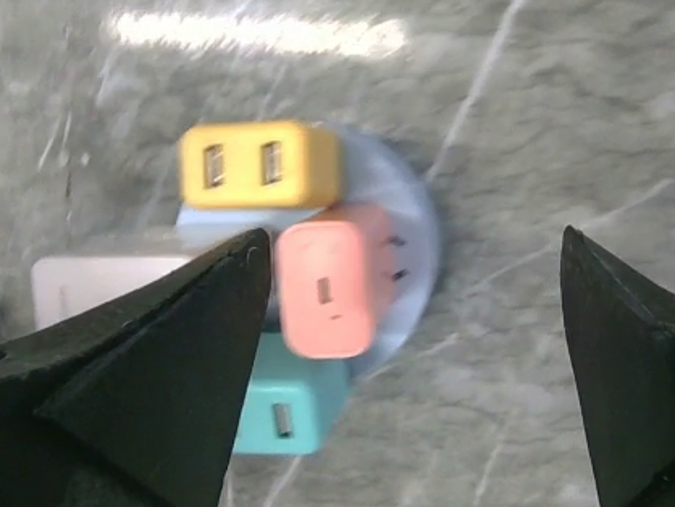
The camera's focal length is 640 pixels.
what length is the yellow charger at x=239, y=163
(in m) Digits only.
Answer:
0.05
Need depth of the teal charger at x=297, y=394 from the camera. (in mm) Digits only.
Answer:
192
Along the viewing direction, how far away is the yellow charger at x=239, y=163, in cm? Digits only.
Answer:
19
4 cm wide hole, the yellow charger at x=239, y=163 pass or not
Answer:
Yes.
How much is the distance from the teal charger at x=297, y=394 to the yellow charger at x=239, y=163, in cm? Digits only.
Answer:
7
